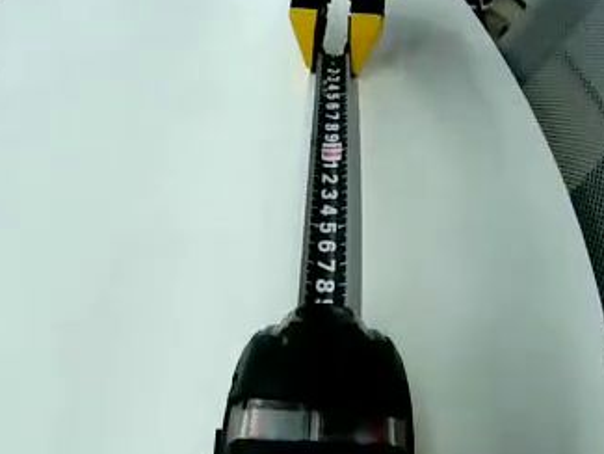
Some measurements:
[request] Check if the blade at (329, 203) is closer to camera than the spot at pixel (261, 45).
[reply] yes
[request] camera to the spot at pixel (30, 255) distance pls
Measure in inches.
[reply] 8.5 in
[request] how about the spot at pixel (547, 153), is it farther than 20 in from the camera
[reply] no
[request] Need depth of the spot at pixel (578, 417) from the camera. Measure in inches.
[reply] 5.2 in
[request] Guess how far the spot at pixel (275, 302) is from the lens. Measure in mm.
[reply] 180 mm
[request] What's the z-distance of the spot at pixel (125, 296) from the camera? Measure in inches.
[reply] 7.5 in
